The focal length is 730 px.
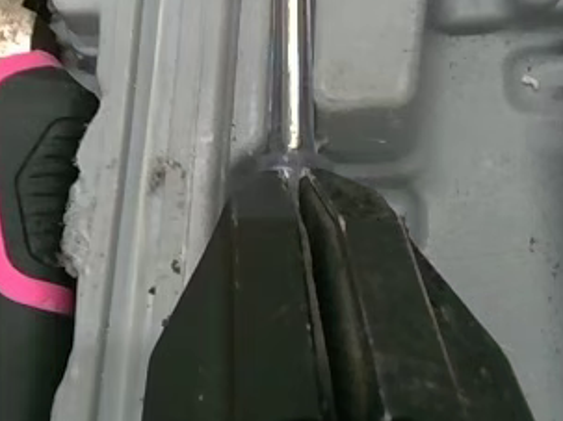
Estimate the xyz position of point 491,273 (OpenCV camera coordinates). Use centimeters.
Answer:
(2.9, 0.9, 10.6)

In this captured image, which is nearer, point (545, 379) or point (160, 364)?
point (160, 364)

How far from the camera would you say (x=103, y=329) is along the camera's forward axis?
106 millimetres

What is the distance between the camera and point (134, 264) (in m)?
0.106

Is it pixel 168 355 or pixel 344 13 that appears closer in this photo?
pixel 168 355

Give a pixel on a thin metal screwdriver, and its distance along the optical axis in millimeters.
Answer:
(288, 28), 113 millimeters

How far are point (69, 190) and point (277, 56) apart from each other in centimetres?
3.9

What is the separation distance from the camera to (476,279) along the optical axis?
0.106 meters

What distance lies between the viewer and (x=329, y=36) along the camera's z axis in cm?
11.1

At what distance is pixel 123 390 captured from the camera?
0.102m

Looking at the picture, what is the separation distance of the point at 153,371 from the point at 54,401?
0.159 feet

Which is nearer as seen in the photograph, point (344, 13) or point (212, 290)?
point (212, 290)

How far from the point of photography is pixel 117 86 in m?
0.113

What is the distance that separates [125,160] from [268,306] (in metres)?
0.050

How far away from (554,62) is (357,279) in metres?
0.062

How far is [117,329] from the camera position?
0.105 m

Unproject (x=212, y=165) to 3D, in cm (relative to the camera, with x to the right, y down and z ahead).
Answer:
(-1.0, -0.7, 10.6)

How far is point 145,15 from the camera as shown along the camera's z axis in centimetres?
11.6
